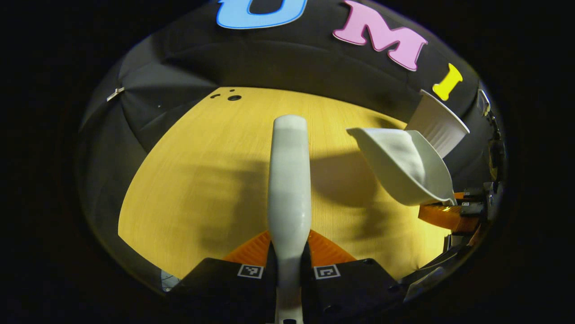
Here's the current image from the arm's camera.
The Euclidean distance from the small broom at 289,180 to the yellow wood-grain desktop at 201,170 measures 0.22 m.
The depth of point 373,114 minus the depth of the small broom at 289,180 comes out to 0.38 m.
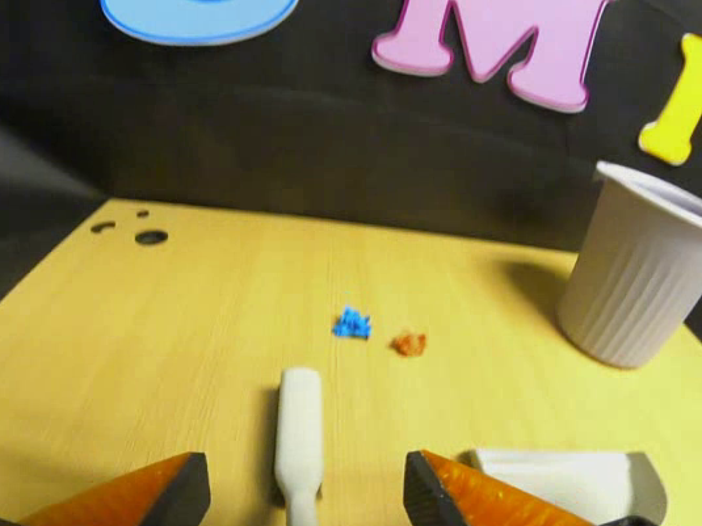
The Euclidean distance from the black cloth wall at 15,131 to point 580,302 measures 0.96 m.
The depth of point 412,67 minus the depth of point 110,301 comes out to 0.08 m.
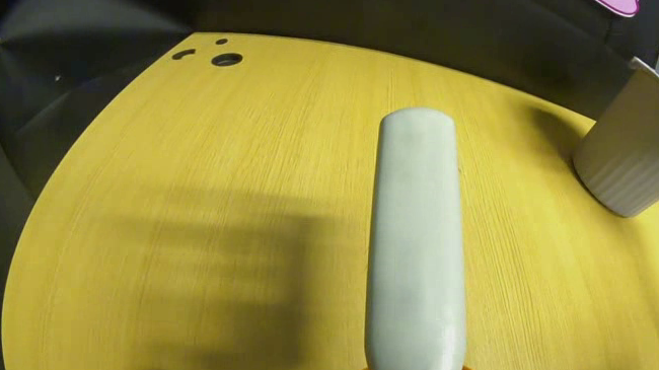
The Euclidean distance from the white broom at 415,255 to point 364,290 measures 0.16 m.
